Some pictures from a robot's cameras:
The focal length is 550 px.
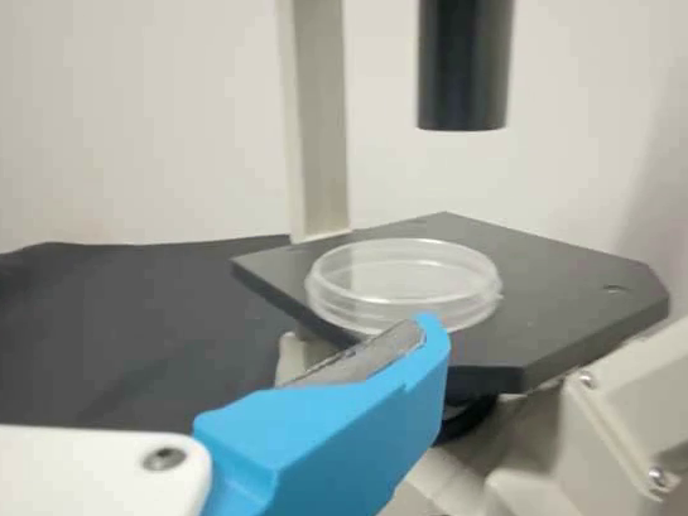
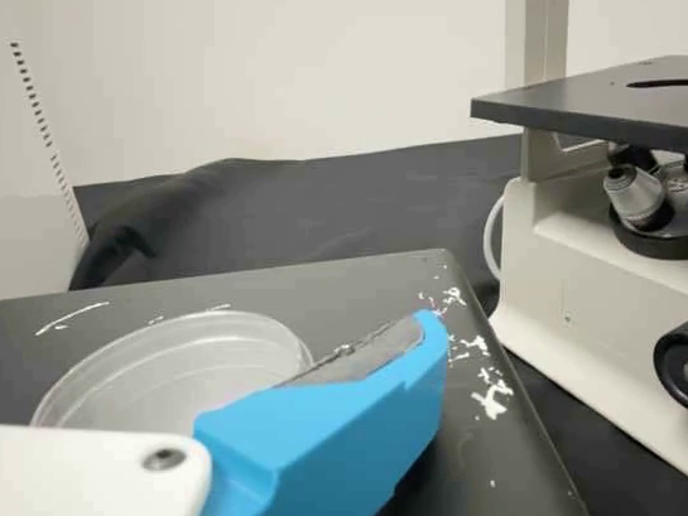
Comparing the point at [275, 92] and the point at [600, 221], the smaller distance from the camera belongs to the point at [600, 221].
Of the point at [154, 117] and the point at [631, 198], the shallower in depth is the point at [631, 198].
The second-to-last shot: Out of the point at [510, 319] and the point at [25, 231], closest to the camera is the point at [510, 319].
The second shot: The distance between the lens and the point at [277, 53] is 769 mm.
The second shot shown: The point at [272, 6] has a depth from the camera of 742 mm.
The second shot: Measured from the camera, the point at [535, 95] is 319 mm away.
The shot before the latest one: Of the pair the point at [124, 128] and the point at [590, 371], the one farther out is the point at [124, 128].
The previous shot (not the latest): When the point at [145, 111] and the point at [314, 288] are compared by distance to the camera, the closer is the point at [314, 288].
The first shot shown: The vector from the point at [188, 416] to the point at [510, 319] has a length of 277 mm.
